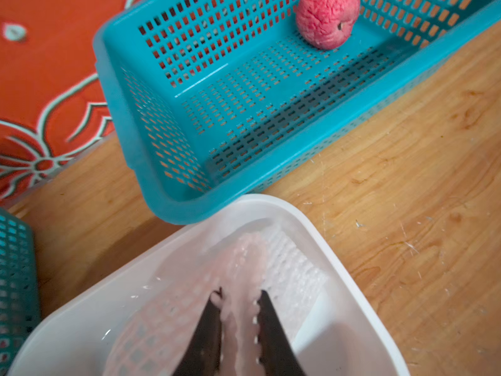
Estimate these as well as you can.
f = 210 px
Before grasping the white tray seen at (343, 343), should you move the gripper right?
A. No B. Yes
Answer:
B
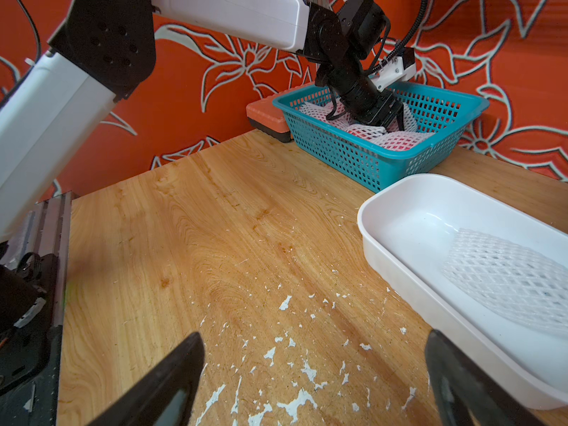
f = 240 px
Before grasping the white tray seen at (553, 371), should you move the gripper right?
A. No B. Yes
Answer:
B
